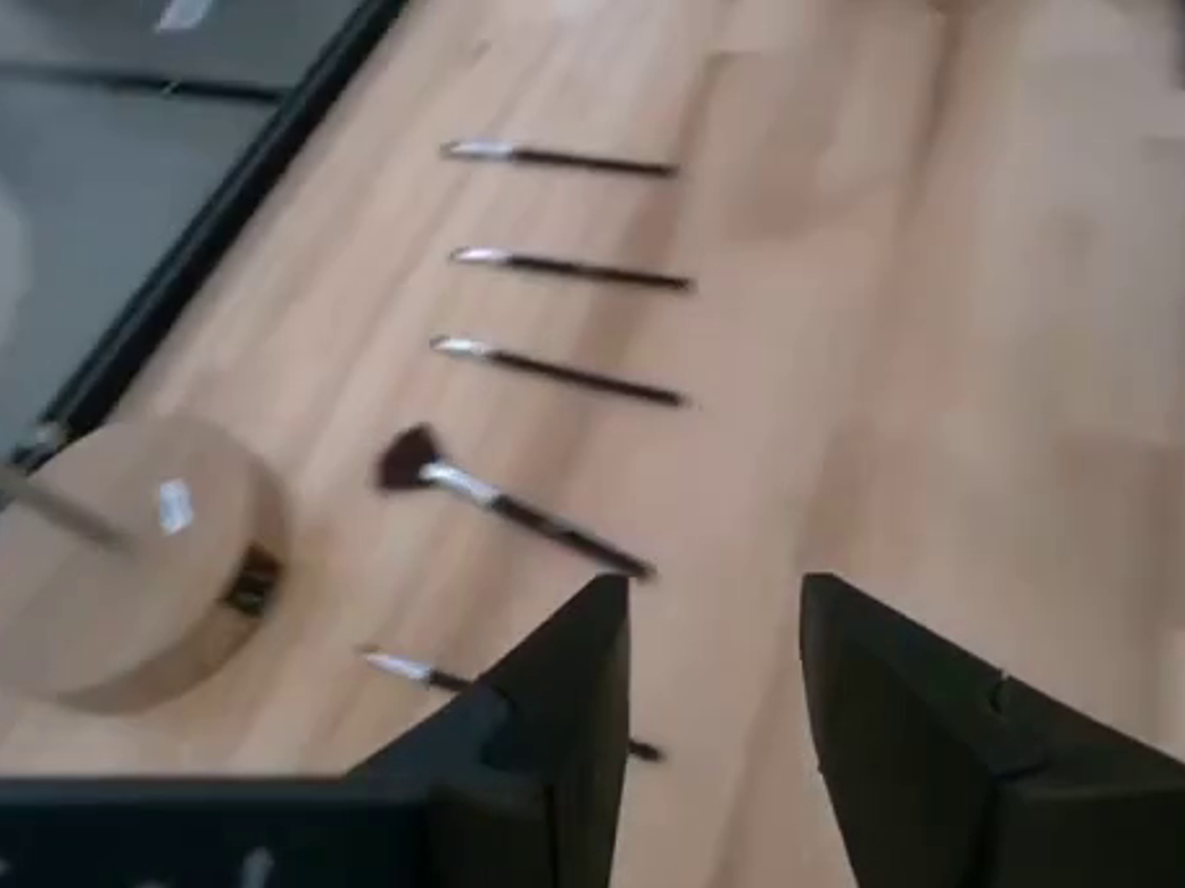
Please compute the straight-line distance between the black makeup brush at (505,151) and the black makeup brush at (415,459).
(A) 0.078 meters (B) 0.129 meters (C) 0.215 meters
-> (C)
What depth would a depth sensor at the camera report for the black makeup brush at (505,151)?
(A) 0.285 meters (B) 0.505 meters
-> (B)
